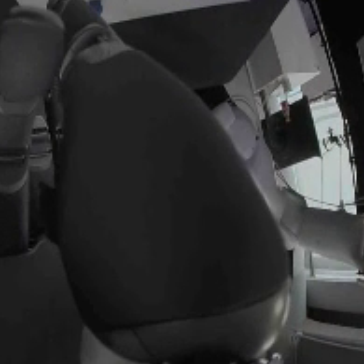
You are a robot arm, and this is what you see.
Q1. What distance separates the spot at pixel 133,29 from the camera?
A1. 40.2 cm

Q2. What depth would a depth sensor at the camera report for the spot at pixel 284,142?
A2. 182.4 cm

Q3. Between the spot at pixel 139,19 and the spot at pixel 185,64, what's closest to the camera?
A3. the spot at pixel 139,19

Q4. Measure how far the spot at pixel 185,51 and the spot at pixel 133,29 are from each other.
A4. 16.1 cm

